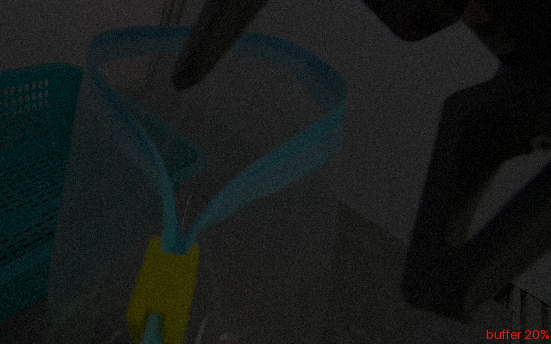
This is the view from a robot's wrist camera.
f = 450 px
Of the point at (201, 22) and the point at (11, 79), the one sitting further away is the point at (11, 79).
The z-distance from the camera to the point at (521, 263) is 10.2 cm.
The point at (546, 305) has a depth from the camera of 81.4 cm.
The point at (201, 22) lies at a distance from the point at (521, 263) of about 7.6 cm.
